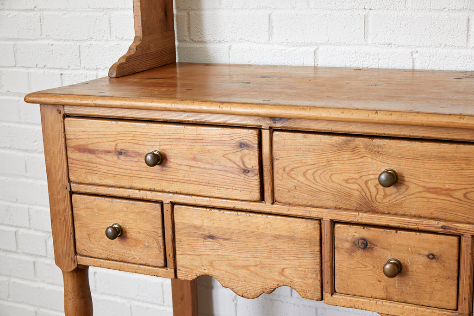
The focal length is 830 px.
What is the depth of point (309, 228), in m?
1.479
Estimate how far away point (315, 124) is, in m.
1.418
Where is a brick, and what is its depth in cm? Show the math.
Pixel: (419, 29)
Edges: (371, 27), (466, 31)
Apparent size = √((466 − 371)² + (31 − 27)²) = 95 px
Actual size ≈ 21.0 cm
Depth = focal length × actual size ÷ apparent size = 830 × 21.0 ÷ 95 = 183.5 cm
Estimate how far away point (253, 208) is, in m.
1.506
